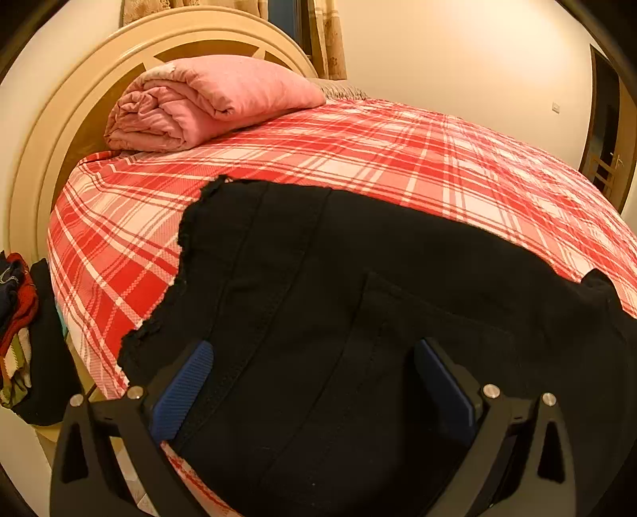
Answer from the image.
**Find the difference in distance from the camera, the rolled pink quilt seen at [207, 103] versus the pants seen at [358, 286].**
~0.224 metres

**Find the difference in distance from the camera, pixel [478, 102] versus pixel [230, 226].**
~1.061 metres

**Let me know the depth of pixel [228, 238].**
~0.106 metres

